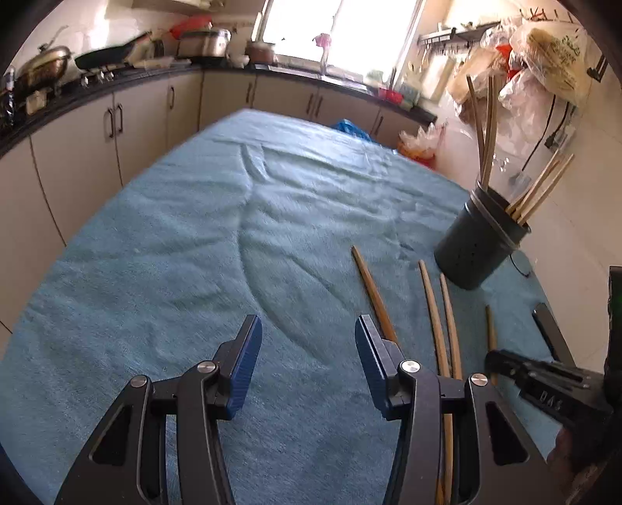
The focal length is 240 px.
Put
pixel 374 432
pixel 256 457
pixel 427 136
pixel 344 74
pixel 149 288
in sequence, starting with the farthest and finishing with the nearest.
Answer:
pixel 344 74 → pixel 427 136 → pixel 149 288 → pixel 374 432 → pixel 256 457

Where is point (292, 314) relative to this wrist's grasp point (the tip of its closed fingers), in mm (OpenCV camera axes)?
(-11, 2, 25)

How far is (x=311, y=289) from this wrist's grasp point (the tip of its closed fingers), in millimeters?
45

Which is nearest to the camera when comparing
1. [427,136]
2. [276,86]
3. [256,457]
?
[256,457]

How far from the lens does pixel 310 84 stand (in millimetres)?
1080

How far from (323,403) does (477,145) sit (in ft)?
3.609

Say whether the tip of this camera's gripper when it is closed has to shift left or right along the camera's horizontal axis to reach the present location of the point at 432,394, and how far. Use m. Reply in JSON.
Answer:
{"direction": "right", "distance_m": 0.039}

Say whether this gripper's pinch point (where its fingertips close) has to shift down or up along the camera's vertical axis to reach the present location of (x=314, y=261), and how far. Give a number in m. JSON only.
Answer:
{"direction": "up", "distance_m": 0.033}

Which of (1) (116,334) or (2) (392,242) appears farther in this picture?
(2) (392,242)

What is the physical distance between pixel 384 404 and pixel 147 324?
5.24 inches

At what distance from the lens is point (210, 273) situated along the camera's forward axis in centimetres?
15.8

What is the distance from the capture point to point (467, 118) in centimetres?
76.2

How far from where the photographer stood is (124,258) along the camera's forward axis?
0.139 meters

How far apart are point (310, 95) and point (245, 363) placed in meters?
1.422

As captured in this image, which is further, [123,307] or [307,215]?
[307,215]

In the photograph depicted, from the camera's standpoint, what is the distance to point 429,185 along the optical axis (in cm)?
42.1

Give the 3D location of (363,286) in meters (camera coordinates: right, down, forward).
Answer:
(0.044, 0.022, 0.189)

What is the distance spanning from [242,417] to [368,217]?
23.2 centimetres

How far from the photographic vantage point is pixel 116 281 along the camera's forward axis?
0.413ft

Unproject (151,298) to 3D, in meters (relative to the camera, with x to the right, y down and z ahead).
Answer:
(-0.103, 0.026, 0.129)

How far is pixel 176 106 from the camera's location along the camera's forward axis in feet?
3.057

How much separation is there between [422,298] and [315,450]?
0.157m

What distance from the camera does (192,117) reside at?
1156 millimetres

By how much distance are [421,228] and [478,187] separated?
105 mm

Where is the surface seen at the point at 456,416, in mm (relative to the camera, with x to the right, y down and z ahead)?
(53, 57, 60)

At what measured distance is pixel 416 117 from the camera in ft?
3.721

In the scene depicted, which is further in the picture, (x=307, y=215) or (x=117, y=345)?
(x=307, y=215)
